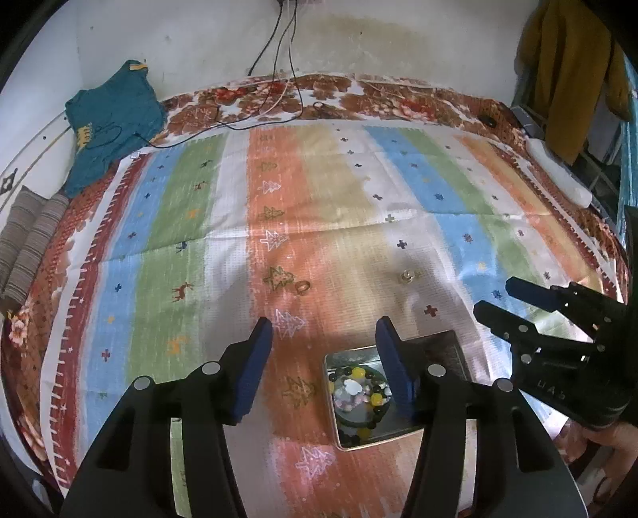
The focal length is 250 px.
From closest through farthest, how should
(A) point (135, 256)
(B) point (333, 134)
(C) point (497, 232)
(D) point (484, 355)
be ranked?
(D) point (484, 355), (A) point (135, 256), (C) point (497, 232), (B) point (333, 134)

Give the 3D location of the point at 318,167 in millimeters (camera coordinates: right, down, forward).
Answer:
(-9, -195, 477)

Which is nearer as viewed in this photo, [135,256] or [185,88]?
[135,256]

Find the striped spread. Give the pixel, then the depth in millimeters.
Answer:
(319, 191), 432 millimeters

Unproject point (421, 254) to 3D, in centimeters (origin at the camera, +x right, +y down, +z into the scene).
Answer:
(15.2, -1.2, 35.9)

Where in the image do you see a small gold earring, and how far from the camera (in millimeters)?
(406, 276), 336 millimeters

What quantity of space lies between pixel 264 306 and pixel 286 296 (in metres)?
0.031

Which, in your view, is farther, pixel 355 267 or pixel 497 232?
pixel 497 232

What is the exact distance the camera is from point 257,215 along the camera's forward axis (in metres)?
0.390

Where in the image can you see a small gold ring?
(303, 287)

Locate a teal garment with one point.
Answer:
[107,119]

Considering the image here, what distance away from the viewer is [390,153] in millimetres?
541

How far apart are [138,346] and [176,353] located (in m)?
0.066

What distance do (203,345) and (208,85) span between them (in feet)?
3.203

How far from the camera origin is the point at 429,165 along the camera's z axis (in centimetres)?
52.5

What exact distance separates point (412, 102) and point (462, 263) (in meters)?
0.739

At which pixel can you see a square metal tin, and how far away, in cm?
(329, 356), 20.7 cm

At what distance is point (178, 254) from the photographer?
0.330 meters

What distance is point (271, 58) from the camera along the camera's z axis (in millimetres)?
685

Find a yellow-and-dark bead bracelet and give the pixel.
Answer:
(377, 400)

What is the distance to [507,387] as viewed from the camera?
62 mm

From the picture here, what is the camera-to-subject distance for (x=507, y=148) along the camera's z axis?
0.715 m

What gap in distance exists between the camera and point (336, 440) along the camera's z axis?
15.6cm
